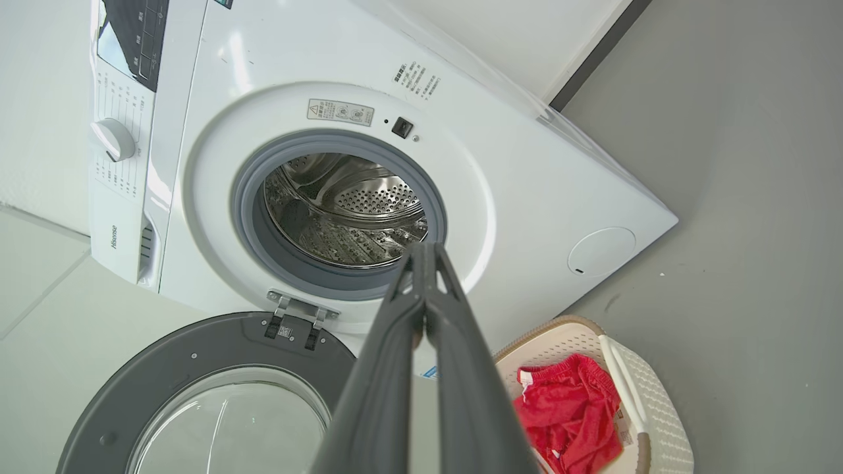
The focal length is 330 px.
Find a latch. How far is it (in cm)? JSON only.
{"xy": [294, 308], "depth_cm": 62.8}
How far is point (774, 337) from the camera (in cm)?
38.0
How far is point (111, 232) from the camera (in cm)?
52.0
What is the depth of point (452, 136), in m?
0.419
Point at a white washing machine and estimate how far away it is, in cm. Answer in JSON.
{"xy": [320, 140], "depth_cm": 43.3}
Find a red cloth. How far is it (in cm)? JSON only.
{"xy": [569, 402], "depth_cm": 49.5}
